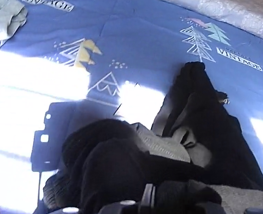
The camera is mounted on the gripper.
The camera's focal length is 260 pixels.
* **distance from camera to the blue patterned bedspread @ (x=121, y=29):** 24.8 in.
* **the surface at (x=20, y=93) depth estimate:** 15.1 in.
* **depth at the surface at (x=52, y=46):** 19.6 in.
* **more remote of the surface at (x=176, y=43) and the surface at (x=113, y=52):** The surface at (x=176, y=43).
